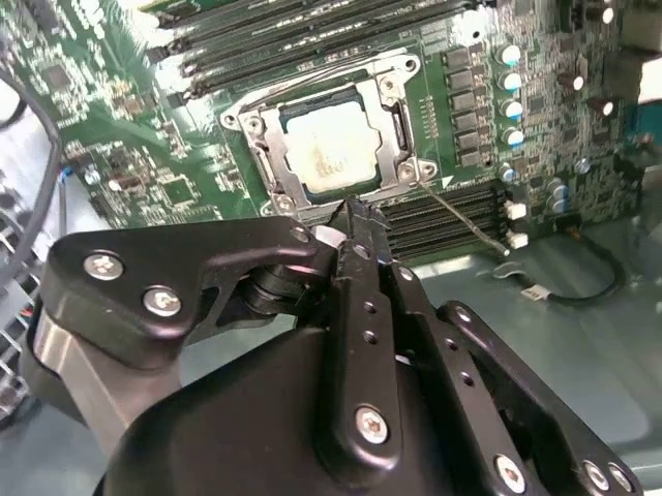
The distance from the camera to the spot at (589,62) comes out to 195 mm.
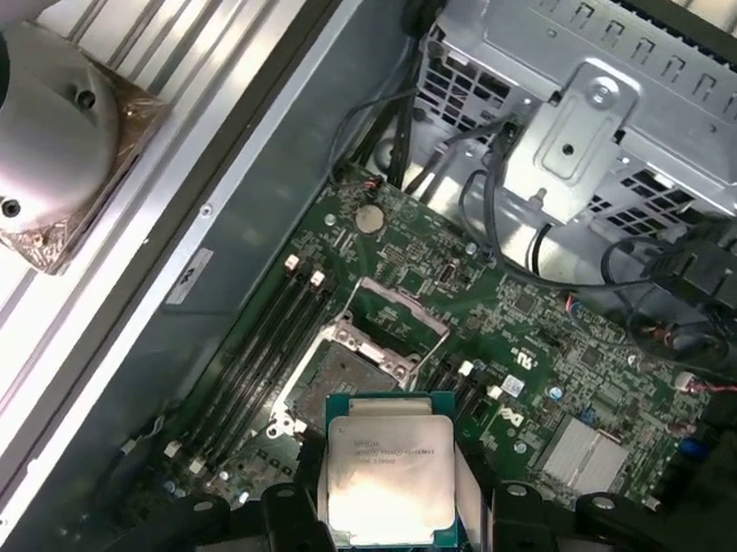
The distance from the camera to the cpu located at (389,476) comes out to 153 mm.
